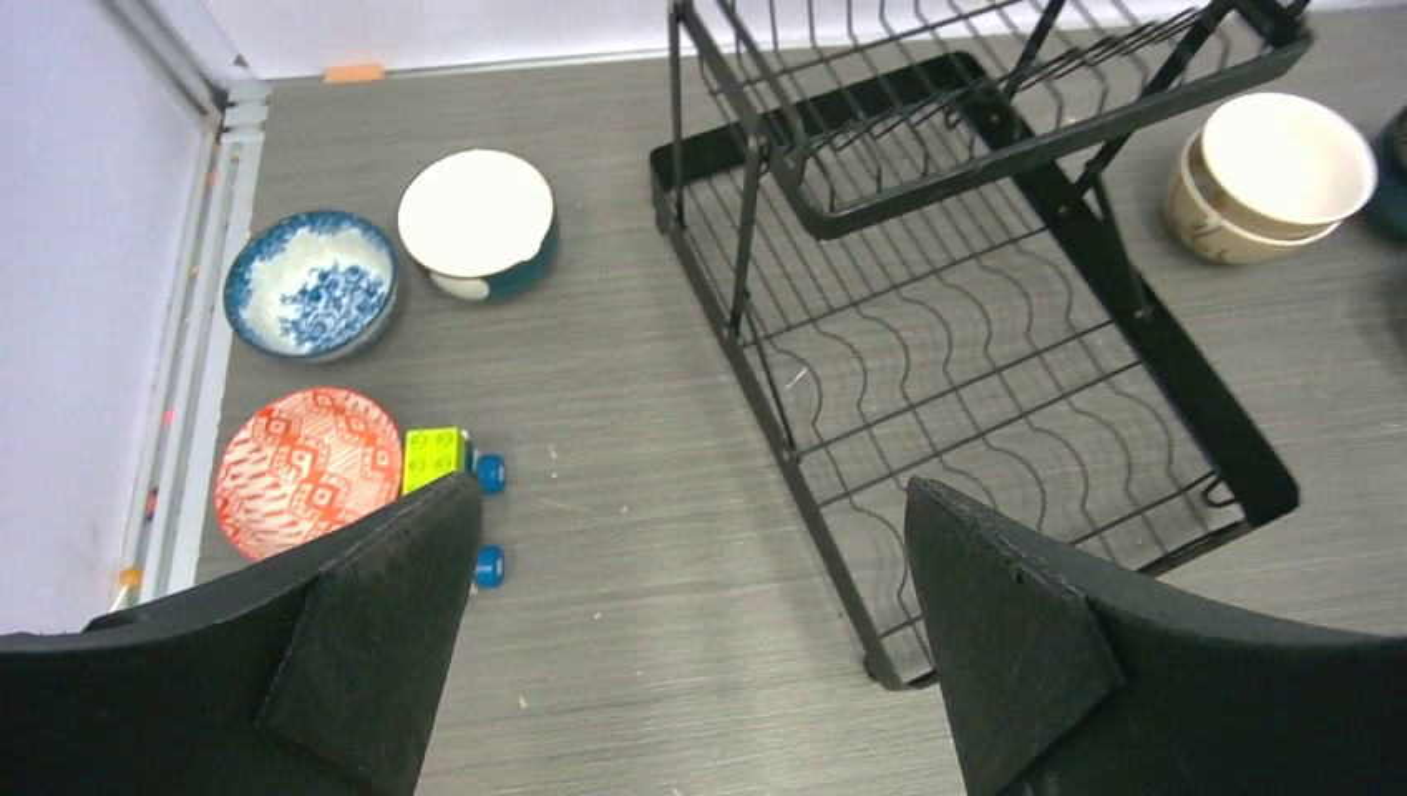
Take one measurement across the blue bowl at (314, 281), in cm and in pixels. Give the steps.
Actual span ≈ 11.0 cm
Edge pixels: (311, 211), (311, 360)
Span in the image = 360 − 211 = 149 px
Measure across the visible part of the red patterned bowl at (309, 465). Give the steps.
Actual span ≈ 11.7 cm
Edge pixels: (216, 503), (396, 426)
Span in the image = √((396 − 216)² + (503 − 426)²) = 196 px
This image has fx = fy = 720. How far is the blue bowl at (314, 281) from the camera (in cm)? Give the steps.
Distance = focal length × actual span ÷ span in the image = 720 × 11.0 ÷ 149 = 53.2 cm
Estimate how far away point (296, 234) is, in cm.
52.4
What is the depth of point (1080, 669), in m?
0.079
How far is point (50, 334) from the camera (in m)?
0.486
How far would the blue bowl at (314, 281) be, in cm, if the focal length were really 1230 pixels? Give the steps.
Distance = focal length × actual span ÷ span in the image = 1230 × 11.0 ÷ 149 = 90.8 cm
